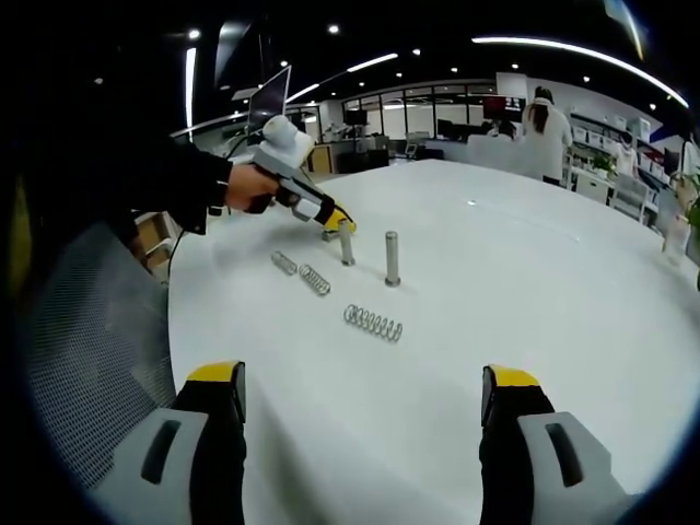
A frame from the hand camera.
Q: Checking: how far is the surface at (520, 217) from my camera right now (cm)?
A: Close to 37.9 centimeters.
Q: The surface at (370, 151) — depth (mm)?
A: 4278 millimeters, roughly.
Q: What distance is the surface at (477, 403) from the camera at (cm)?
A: I'd estimate 12.3 centimeters.
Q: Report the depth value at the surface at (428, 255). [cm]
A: Looks like 28.9 centimeters.
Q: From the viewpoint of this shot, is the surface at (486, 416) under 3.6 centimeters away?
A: Nope
